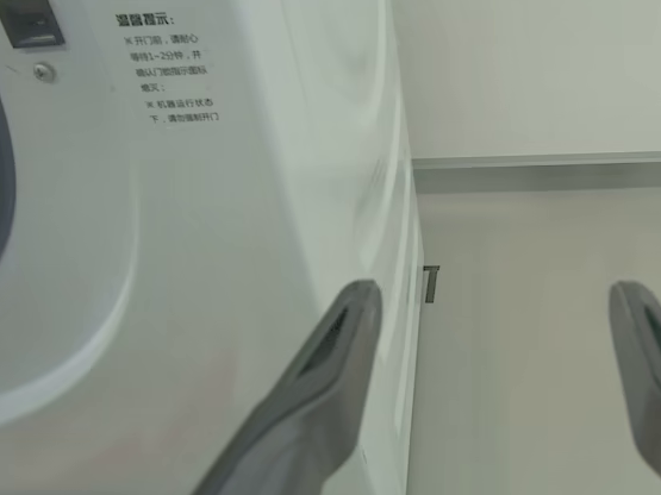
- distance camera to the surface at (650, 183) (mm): 911
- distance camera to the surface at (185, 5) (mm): 235
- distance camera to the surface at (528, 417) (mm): 594
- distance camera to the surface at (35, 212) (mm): 330
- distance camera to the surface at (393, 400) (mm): 523
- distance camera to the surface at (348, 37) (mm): 408
